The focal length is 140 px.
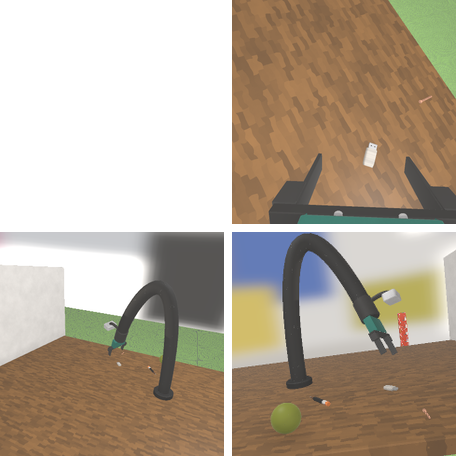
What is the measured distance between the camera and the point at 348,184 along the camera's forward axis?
21.6cm

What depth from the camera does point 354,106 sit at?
250 mm

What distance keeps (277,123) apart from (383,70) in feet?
0.711

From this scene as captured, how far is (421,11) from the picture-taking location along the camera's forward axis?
5.290 feet

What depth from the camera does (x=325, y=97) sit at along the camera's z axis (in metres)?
0.247

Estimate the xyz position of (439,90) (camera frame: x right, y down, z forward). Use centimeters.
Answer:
(20.8, -4.6, 28.8)

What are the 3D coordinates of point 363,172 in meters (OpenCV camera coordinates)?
(0.033, 0.098, 0.224)

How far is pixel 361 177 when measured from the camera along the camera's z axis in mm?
221

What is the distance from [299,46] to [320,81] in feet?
0.255

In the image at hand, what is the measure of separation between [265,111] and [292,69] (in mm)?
83

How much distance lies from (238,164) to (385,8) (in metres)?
0.418

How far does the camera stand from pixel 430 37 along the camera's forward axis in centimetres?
152.5

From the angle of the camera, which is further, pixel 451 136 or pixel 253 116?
pixel 451 136

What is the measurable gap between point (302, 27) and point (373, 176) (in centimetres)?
30.2

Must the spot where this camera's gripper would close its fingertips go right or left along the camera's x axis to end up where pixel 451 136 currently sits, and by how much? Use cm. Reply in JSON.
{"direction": "right", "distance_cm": 19.7}

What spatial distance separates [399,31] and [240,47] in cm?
32.0

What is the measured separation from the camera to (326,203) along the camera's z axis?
20.5cm

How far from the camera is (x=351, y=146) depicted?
0.759 ft

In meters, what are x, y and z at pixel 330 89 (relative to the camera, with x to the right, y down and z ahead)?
(-0.024, -0.040, 0.252)

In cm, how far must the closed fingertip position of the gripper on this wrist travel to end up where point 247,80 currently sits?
22.2

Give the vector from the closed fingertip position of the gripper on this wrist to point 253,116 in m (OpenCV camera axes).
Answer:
(-0.156, -0.043, 0.084)

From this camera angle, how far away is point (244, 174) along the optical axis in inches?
7.94
